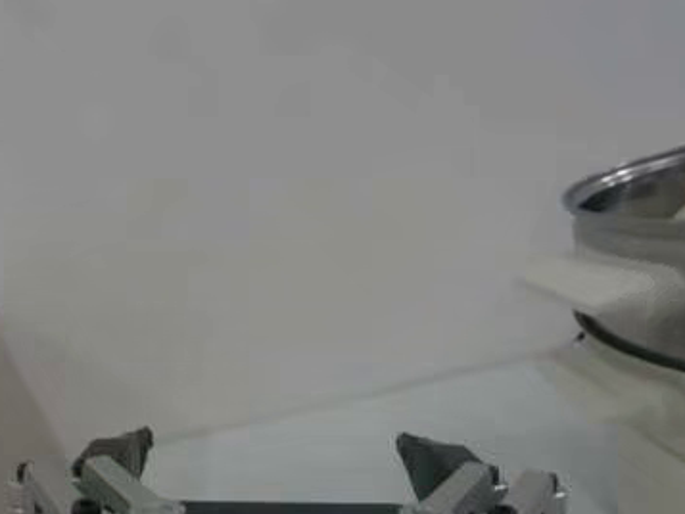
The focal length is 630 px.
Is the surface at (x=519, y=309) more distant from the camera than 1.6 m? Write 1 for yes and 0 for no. 0
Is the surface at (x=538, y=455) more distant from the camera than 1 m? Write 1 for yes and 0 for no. 0
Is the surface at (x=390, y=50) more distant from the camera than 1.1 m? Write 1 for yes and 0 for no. 0
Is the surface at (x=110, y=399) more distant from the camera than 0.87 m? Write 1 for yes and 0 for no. 0
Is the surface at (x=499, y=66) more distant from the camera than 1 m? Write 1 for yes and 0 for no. 0
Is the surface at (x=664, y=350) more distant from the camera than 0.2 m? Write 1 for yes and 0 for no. 1
